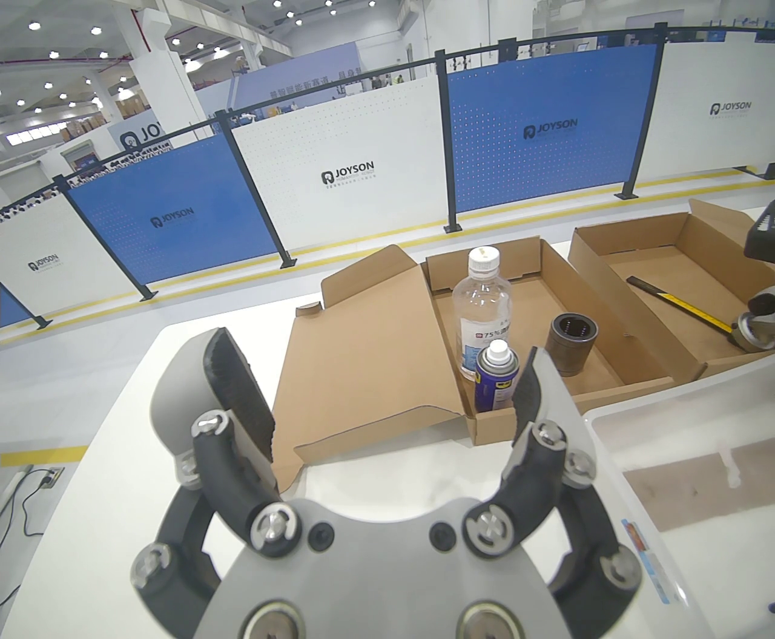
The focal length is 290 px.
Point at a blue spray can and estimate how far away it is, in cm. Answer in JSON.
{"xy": [496, 378], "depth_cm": 29.8}
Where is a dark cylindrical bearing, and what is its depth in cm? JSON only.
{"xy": [572, 341], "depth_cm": 33.2}
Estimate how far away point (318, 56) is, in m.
1.957
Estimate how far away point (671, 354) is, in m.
0.319
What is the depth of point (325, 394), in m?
0.412
